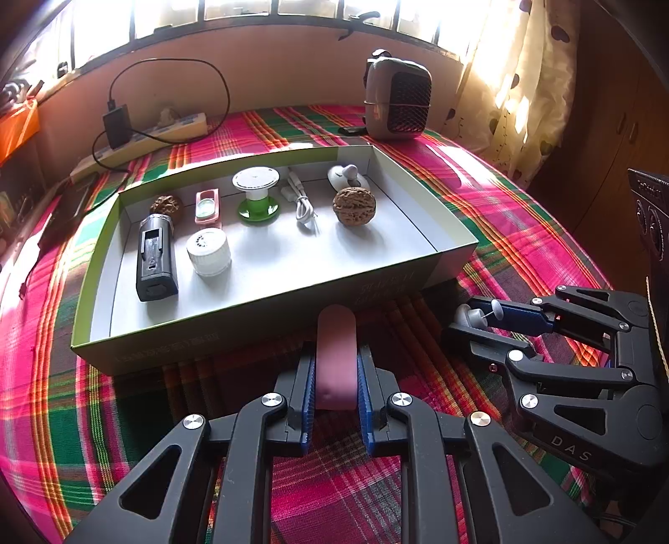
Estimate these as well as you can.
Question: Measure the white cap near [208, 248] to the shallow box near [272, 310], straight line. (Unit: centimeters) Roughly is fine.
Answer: Around 7 centimeters.

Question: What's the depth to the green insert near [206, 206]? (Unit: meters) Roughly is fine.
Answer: Somewhere near 0.16 meters.

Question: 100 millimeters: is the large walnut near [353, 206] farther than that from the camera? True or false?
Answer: true

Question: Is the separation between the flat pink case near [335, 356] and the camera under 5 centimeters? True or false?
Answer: false

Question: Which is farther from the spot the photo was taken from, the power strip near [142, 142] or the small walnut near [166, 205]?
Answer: My answer is the power strip.

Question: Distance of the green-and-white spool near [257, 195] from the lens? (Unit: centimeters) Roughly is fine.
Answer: It's 17 centimeters away.

